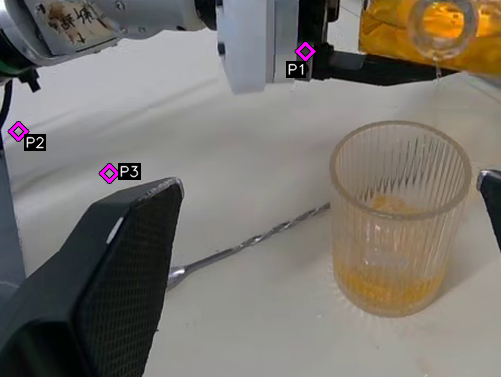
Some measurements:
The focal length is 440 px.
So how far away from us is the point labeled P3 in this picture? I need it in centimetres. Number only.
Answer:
36.7
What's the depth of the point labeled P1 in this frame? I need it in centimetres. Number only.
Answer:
22.0
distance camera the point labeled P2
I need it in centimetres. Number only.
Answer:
42.1
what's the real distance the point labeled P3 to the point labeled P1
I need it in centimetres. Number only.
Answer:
21.3
